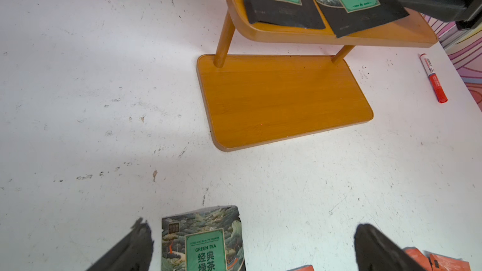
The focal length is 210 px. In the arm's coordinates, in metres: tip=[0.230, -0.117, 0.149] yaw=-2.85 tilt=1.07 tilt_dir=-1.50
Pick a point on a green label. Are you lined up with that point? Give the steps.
Green label: pixel (206, 256)
Going straight down, the gripper lands at: (201, 247)
Error right in the image ≈ 0.006 m
Error up in the image ≈ -0.007 m
Image right, in the arm's axes = (cos(yaw), sin(yaw)) = (cos(-2.85), sin(-2.85)) = (-0.958, -0.287)
Image up, in the arm's axes = (-sin(yaw), cos(yaw)) = (0.287, -0.958)
Move = error right × image right + error up × image up = 0.006 × (-0.958, -0.287) + (-0.007) × (0.287, -0.958) = (-0.008, 0.005) m
Target = tip + move = (0.230, -0.117) + (-0.008, 0.005) = (0.222, -0.112) m
Length of the move = √((-0.008)² + 0.005²) = 0.009 m
Lined up (within 0.02 m)? 0.009 < 0.02, so yes
